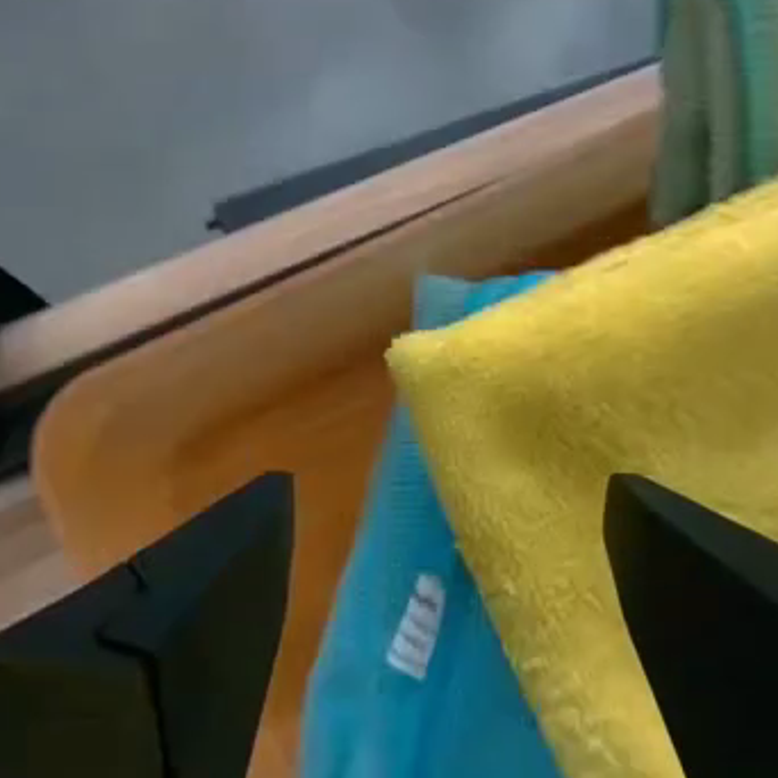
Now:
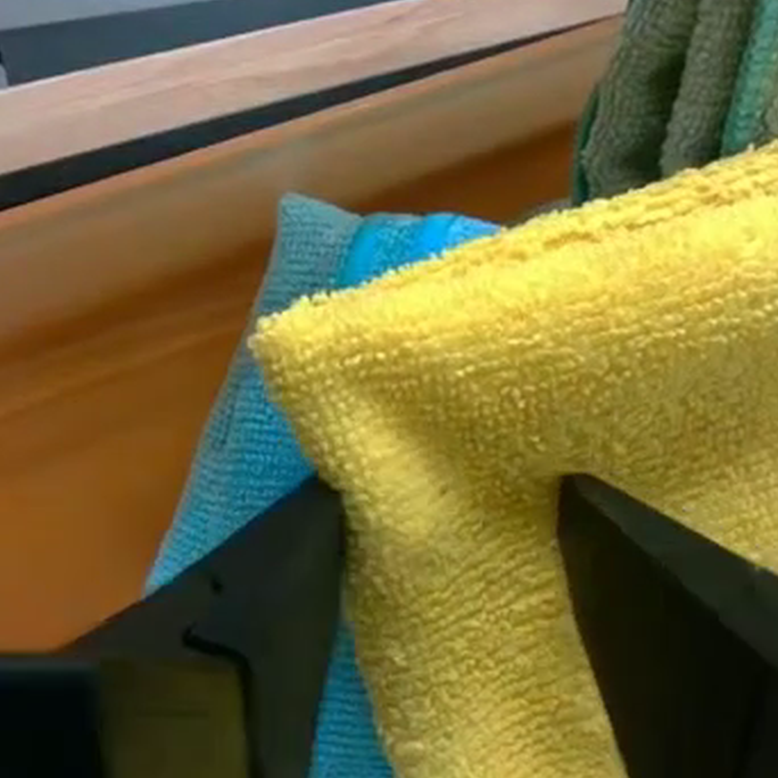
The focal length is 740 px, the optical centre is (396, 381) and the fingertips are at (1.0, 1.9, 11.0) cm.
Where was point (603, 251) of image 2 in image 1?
[645, 271]
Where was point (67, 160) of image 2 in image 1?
[265, 277]
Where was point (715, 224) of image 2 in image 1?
[731, 238]
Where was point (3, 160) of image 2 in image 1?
[225, 283]
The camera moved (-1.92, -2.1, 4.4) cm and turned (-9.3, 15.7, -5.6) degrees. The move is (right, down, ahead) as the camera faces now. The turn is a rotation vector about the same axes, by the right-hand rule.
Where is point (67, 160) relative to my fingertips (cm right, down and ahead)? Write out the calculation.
Same point in image 1: (265, 277)
Lens distortion: too large to triangulate
Depth by eye ≈ 15.9 cm
Right of the camera = (x - centre x) · depth / focal length = (67 - 396) · 15.9 / 740 = -7.1 cm
Down from the camera = (y - centre y) · depth / focal length = (160 - 381) · 15.9 / 740 = -4.7 cm
Offset = (right, down, depth) - fingertips = (-7.1, -4.7, 15.9) - (1.0, 1.9, 11.0) = (-8.1, -6.6, 4.9) cm
Between the fingers? no
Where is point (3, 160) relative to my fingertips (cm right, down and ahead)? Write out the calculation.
Same point in image 1: (225, 283)
Lens distortion: too large to triangulate
Depth by eye ≈ 15.5 cm
Right of the camera = (x - centre x) · depth / focal length = (3 - 396) · 15.5 / 740 = -8.2 cm
Down from the camera = (y - centre y) · depth / focal length = (160 - 381) · 15.5 / 740 = -4.6 cm
Offset = (right, down, depth) - fingertips = (-8.2, -4.6, 15.5) - (1.0, 1.9, 11.0) = (-9.2, -6.5, 4.5) cm
Between the fingers? no
